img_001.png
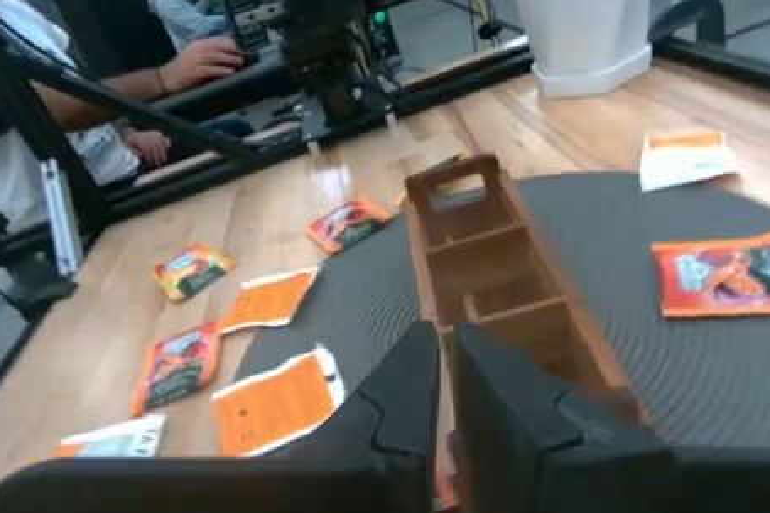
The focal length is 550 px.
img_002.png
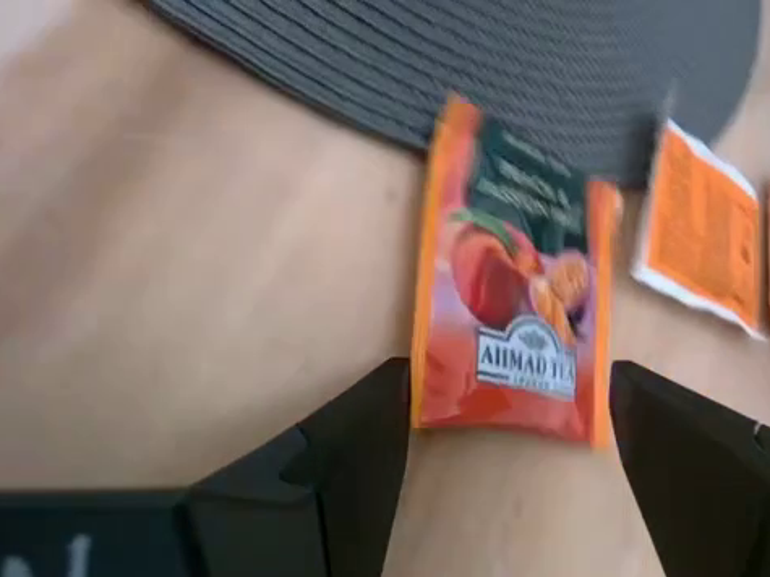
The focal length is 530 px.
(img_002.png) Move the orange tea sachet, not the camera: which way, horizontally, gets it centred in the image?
Left
